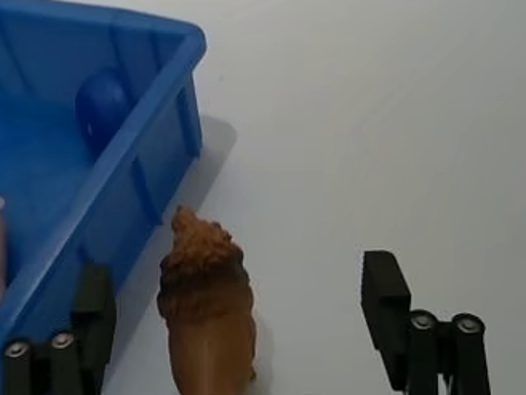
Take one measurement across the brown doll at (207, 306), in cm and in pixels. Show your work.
Physical size ≈ 3.2 cm
Edges: (161, 315), (253, 299)
Size in the image = sqrt((253 - 161)^2 + (315 - 299)^2) = 93 px
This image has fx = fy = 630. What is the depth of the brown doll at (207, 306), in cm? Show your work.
Distance = focal length * physical size / size in the image = 630 * 3.2 / 93 = 21.7 cm
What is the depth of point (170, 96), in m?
0.277
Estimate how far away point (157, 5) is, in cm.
45.3
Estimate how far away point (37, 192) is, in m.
0.332
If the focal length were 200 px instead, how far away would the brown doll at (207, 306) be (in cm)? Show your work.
Distance = focal length * physical size / size in the image = 200 * 3.2 / 93 = 6.9 cm
